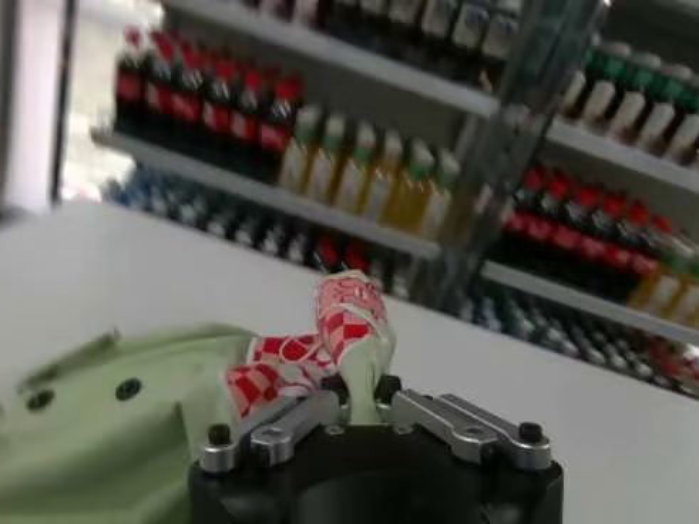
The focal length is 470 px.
Looking at point column 67, row 349 and point column 279, row 168, what sits nearer the lens is point column 67, row 349.
The real-world distance between point column 514, row 120 and point column 279, row 168 is approximately 21 inches.
Checking point column 151, row 195 against point column 30, row 73, the one with less depth is point column 151, row 195.
Point column 29, row 288 sits 17 inches from the camera.
